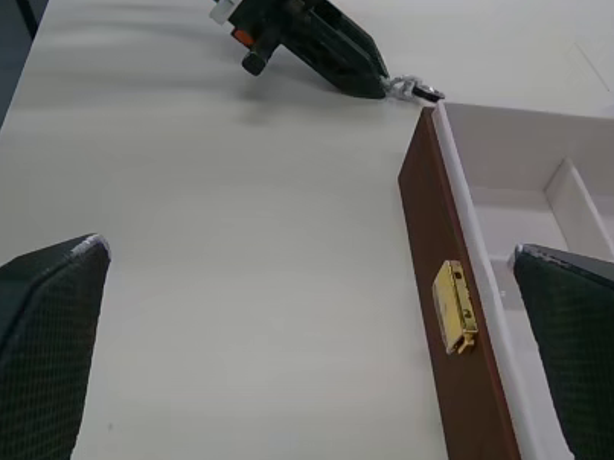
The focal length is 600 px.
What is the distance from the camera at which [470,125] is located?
0.989 feet

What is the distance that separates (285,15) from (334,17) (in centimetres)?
3.9

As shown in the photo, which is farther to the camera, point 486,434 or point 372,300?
point 372,300

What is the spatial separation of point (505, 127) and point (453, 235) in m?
0.086

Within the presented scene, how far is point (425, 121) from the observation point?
0.965 feet

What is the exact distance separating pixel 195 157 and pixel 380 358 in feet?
0.480

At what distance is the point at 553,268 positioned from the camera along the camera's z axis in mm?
94

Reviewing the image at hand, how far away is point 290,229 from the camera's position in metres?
0.300

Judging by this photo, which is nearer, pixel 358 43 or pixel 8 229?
pixel 8 229

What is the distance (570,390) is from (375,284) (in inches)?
7.72

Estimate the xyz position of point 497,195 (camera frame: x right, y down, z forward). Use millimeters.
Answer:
(100, -18, 323)

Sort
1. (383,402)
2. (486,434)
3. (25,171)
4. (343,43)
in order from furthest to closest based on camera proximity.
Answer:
(343,43), (25,171), (383,402), (486,434)

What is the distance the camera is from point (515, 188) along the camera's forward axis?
1.066ft

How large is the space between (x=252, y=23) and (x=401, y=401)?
22.5 cm

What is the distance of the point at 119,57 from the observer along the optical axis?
0.371 m

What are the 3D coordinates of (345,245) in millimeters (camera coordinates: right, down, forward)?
(18, 8, 298)

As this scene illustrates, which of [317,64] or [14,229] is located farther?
[317,64]

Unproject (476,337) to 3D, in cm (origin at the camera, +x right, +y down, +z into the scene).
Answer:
(6.0, 3.8, 21.8)

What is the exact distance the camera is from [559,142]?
309 millimetres

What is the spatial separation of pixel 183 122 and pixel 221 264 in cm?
10.4

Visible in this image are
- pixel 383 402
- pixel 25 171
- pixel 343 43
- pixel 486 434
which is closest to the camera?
pixel 486 434

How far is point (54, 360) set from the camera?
7.4cm

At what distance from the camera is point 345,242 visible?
0.983 ft
